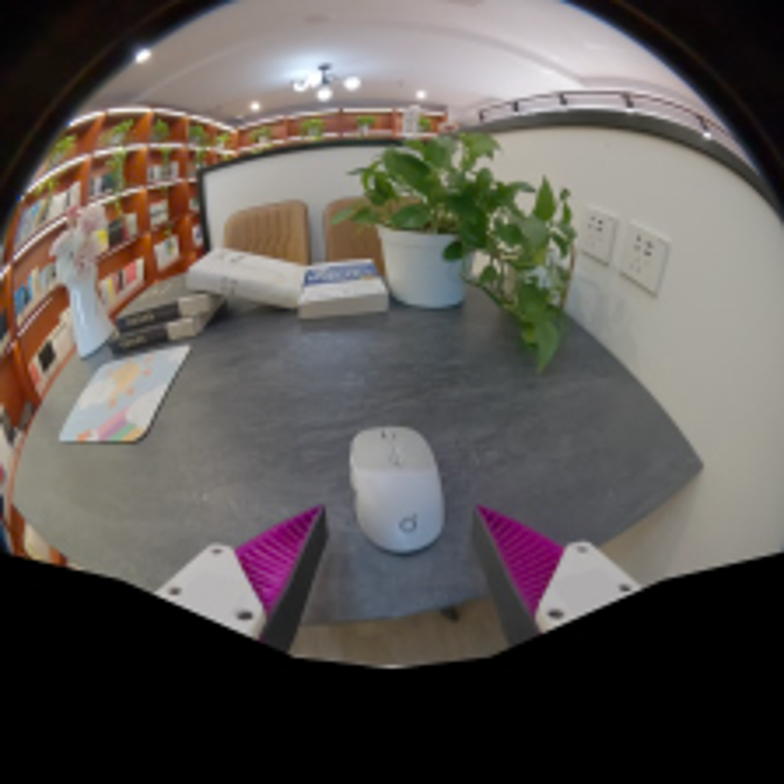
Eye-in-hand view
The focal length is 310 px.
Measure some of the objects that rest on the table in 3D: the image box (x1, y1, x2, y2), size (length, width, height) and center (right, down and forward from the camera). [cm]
1. white computer mouse: [350, 427, 444, 553], [9.3, 6.2, 3.7], [0.2, 6.9, 21.3] cm

